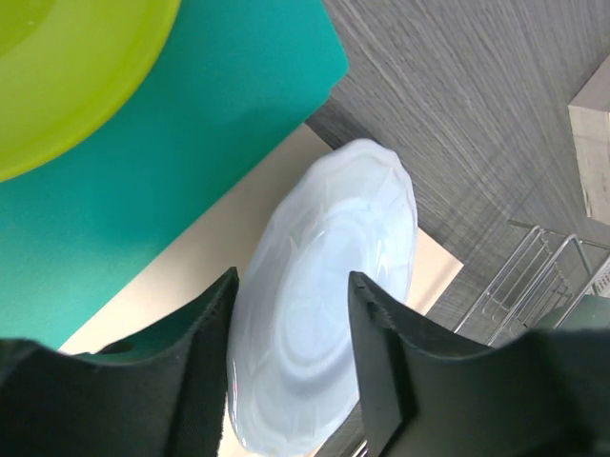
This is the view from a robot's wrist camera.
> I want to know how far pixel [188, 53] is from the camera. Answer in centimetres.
Around 11.9 centimetres.
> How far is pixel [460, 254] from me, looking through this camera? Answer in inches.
Around 11.5 inches.
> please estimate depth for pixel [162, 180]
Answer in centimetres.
Around 13.4 centimetres.
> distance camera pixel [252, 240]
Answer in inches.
Around 6.7 inches.
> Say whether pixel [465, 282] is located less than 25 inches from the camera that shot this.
Yes.
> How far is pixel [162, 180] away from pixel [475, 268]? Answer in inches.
Around 10.7 inches.
